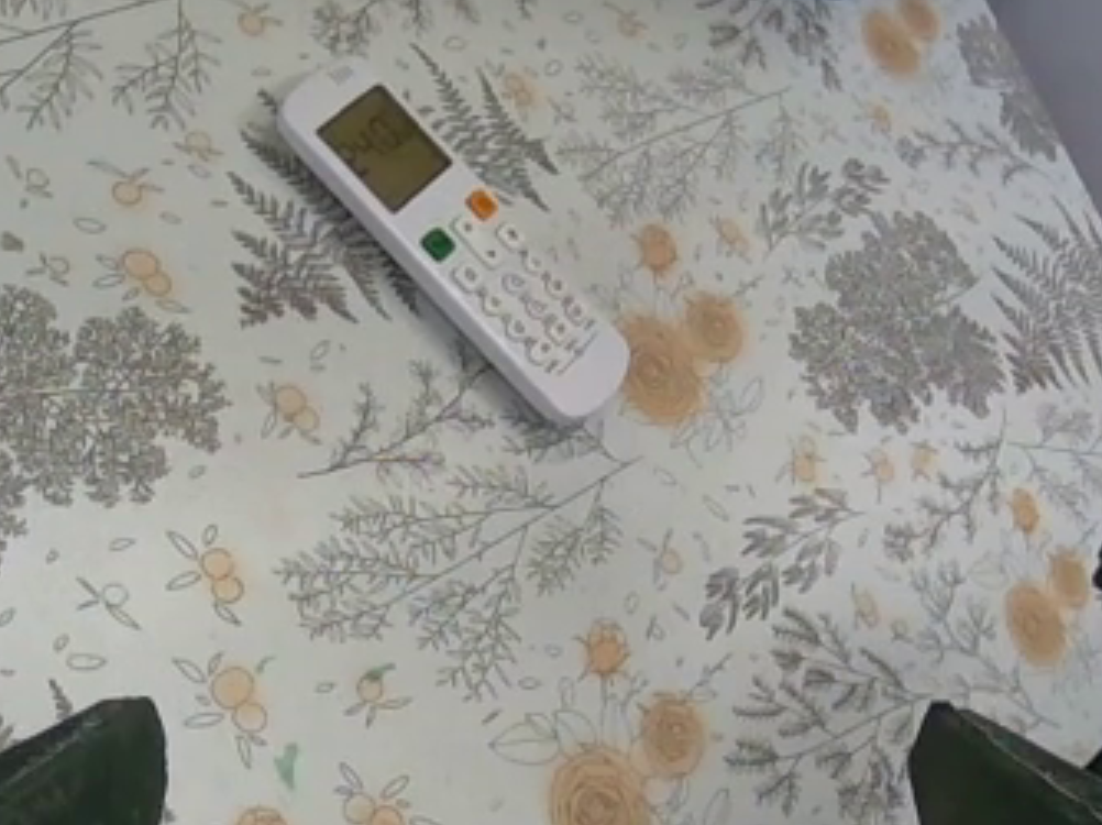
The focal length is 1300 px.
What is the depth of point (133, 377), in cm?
37.8
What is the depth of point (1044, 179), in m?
0.698
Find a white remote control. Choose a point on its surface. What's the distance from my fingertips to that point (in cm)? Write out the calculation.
Where the fingertips would meet: pixel (539, 736), depth ≈ 14.9 cm
White remote control: pixel (404, 186), depth ≈ 42.8 cm
Forward = object depth − fingertip depth = 42.8 − 14.9 = 27.9 cm
Right of the fingertips ≈ -4.7 cm
Down from the fingertips ≈ -14.8 cm
Straight-line distance = √(forward² + right² + down²) = √(27.9² + (-4.7)² + (-14.8)²) = 31.9 cm
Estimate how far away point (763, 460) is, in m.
0.515
